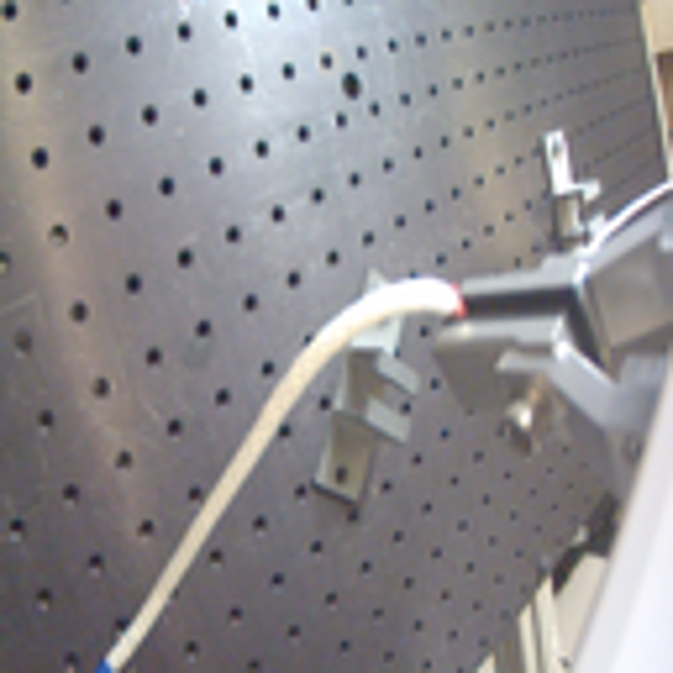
**The black perforated board @ [186, 160] is how far from the spot at [544, 102]? Roughly is fine.**
0.29 m

**In this photo, does the black perforated board @ [186, 160] lie less than 0.32 m from the point the shot was taken from?**
yes

**depth of the spot at [276, 207]
Roughly is fine.**
0.26 m

**which is deeper the spot at [544, 102] or the fixture @ [370, 423]**
the spot at [544, 102]

**The spot at [344, 197] is how far from the camera? Roughly is fine.**
0.28 m

**Report the depth value at the spot at [328, 118]. Roughly is fine.**
0.27 m

